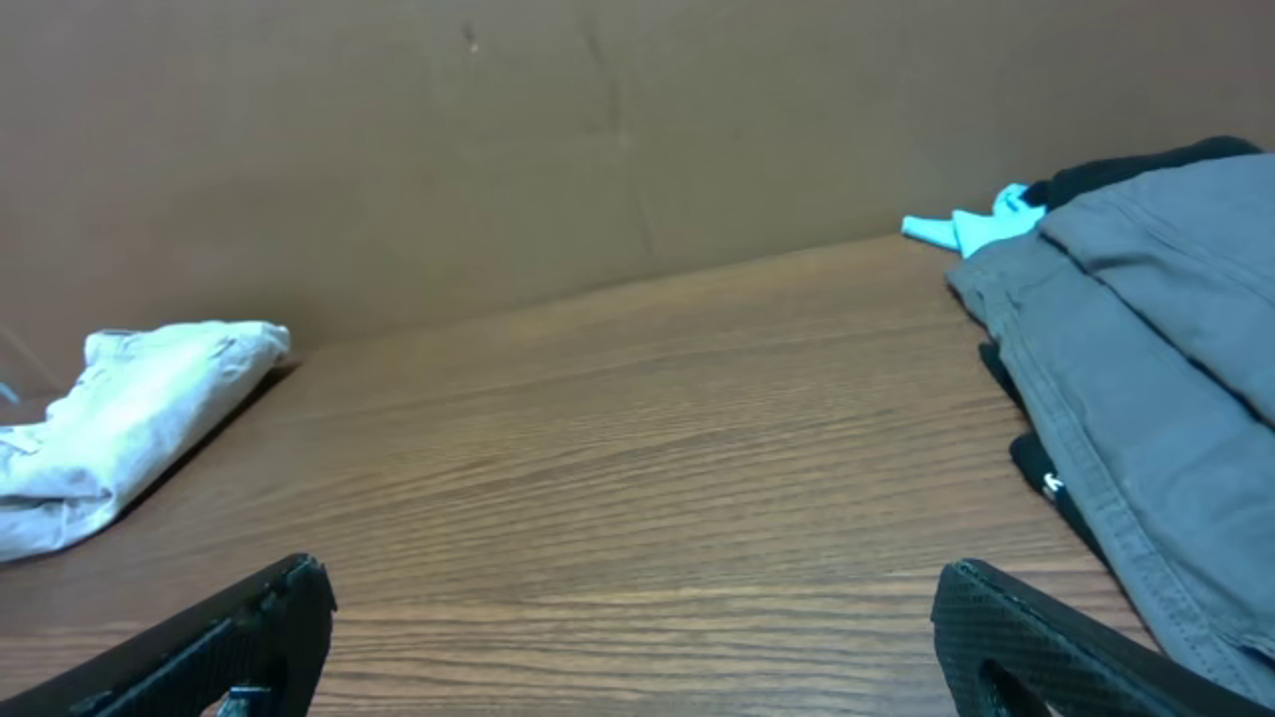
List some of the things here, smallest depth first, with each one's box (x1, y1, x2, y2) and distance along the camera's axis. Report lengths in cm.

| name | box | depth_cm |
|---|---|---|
| gray cloth garment | [948, 183, 1275, 705] | 25.8 |
| black cloth | [978, 343, 1106, 564] | 31.0 |
| gray cloth garment | [1044, 153, 1275, 424] | 34.9 |
| black cloth | [1022, 135, 1263, 211] | 48.7 |
| light blue cloth | [900, 183, 1046, 259] | 49.7 |
| white cloth | [0, 323, 289, 562] | 55.5 |

